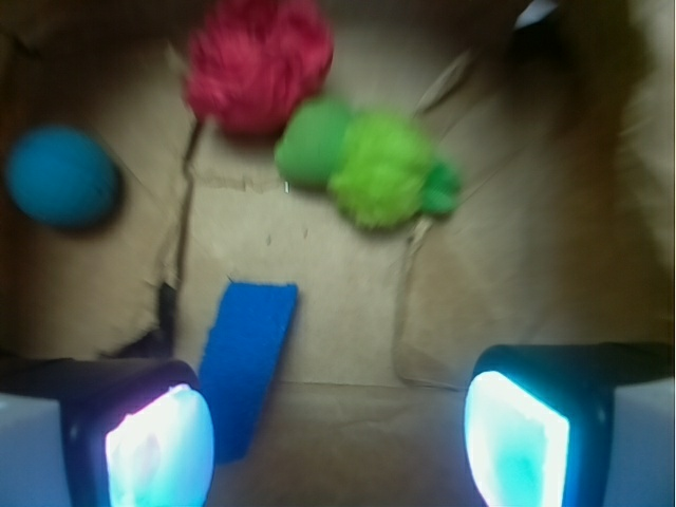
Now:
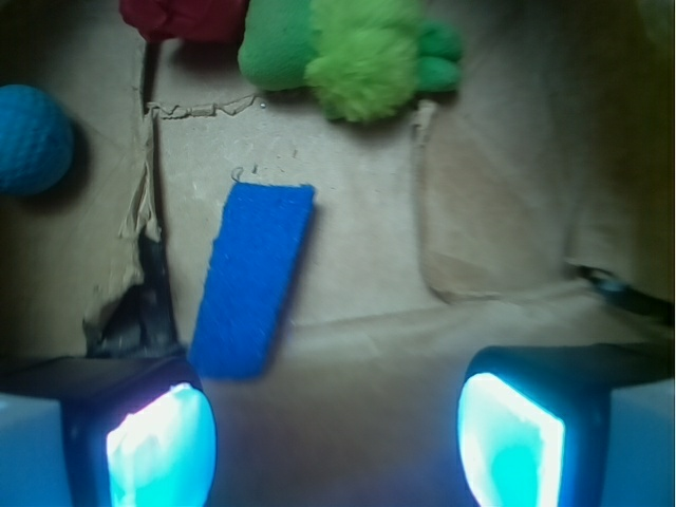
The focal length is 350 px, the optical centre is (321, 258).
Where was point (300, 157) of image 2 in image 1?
[309, 239]
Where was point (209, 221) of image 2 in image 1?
[222, 278]
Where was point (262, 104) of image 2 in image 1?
[286, 189]
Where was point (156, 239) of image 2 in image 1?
[172, 285]
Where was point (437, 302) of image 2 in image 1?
[401, 383]
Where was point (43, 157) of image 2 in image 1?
[88, 201]
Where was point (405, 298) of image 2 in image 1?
[375, 374]
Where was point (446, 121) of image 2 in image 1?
[437, 235]
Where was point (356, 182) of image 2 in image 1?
[353, 269]
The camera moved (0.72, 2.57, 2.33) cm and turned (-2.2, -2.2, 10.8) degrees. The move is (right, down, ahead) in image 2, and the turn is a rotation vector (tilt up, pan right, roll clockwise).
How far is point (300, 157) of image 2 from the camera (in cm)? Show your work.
In image 1: (309, 239)
Lens distortion: small
Without the rotation = (309, 239) rotated by (2.2, 2.2, -10.8) degrees = (318, 227)
Parallax in y = 227 - 157 = 70 px
Pixels from centre = 227 - 258 = -31 px
Depth = (focal length · move down - pixels from centre · move ahead) / parallax = (350 · 2.57 - (-31) · 2.33) / 70 = (899.5 - (-72.23)) / 70 = 971.73 / 70 = 13.9 cm
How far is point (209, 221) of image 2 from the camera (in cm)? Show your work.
In image 1: (222, 278)
Lens distortion: small
Without the rotation = (222, 278) rotated by (2.2, 2.2, -10.8) degrees = (241, 281)
Parallax in y = 281 - 221 = 60 px
Pixels from centre = 281 - 258 = 23 px
Depth = (focal length · move down - pixels from centre · move ahead) / parallax = (350 · 2.57 - 23 · 2.33) / 60 = (899.5 - 53.59) / 60 = 845.91 / 60 = 14.1 cm
